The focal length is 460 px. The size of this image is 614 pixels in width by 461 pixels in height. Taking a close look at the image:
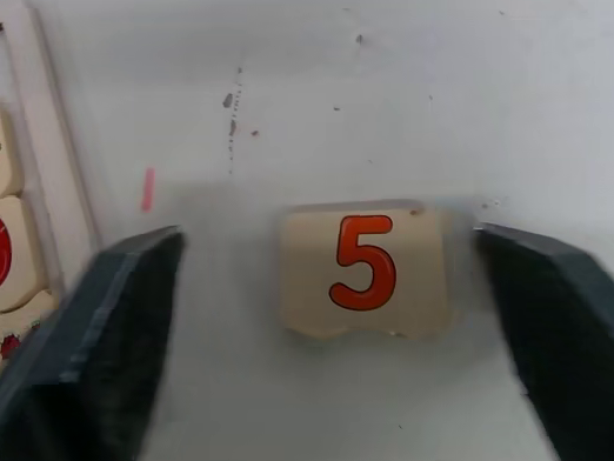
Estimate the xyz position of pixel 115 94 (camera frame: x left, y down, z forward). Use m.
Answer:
(0.053, -0.038, 0.124)

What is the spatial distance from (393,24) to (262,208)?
6.2 cm

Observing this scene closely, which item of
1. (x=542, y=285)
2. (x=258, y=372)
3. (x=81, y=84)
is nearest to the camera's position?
(x=542, y=285)

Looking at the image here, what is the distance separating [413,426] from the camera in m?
0.10

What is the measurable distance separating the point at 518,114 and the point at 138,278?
9.6cm

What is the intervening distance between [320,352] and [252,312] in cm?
1.8

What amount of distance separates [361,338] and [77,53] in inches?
4.39

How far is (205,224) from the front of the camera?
0.11 meters

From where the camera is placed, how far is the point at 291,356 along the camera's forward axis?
0.336 feet

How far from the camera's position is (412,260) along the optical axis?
106 mm

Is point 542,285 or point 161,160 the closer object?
point 542,285

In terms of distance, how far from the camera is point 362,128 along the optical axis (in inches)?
4.59

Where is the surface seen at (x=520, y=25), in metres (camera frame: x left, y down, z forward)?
(-0.056, -0.054, 0.120)

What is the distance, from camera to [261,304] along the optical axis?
0.11 metres

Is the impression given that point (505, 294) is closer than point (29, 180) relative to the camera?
Yes

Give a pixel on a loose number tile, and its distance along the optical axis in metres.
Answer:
[367,269], 0.106 metres

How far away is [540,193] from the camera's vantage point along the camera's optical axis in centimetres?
10.9

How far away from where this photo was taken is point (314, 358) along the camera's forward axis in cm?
10.2
